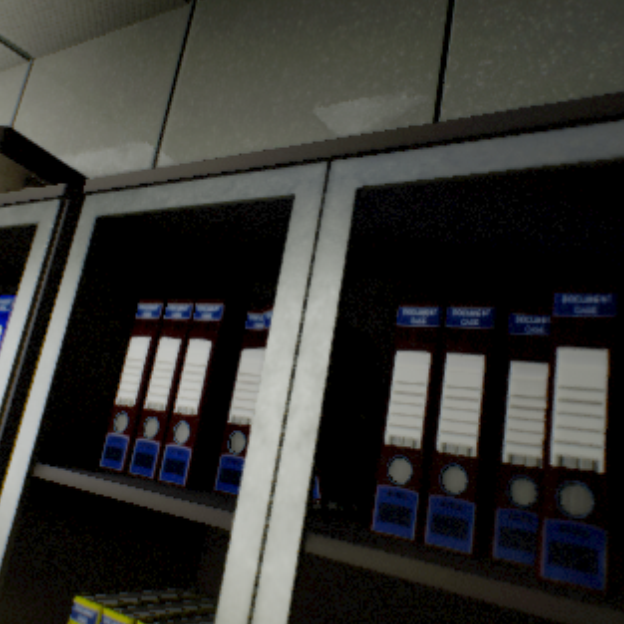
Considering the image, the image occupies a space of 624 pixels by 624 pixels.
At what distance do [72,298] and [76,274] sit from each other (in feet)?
0.15

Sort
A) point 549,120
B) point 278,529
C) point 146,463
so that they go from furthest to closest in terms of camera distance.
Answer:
point 146,463 > point 278,529 > point 549,120

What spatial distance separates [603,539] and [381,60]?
137cm

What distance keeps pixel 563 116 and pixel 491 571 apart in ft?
1.65

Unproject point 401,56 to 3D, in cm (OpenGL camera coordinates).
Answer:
(23, 68, -165)

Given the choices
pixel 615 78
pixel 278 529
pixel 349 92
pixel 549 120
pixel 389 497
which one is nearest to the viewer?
pixel 549 120

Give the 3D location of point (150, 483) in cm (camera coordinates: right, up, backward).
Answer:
(-27, -28, -105)

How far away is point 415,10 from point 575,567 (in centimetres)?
146

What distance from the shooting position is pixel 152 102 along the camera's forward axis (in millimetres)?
2203

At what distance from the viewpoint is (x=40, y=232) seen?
1.23 meters

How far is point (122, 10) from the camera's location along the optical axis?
235cm

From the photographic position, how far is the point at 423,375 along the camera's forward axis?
90 centimetres

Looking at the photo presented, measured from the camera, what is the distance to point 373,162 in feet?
2.75

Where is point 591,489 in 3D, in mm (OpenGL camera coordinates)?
(294, -185, -692)

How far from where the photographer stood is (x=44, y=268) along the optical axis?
3.93 feet

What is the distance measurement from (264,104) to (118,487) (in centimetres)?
130

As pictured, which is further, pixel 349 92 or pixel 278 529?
pixel 349 92

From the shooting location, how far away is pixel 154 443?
3.73 feet

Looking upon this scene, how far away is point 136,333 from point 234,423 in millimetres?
282

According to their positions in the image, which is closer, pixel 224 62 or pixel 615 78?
pixel 615 78

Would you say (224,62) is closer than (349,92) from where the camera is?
No

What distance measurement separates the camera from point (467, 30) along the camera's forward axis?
156 centimetres

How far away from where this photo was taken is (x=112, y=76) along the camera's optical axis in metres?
2.39
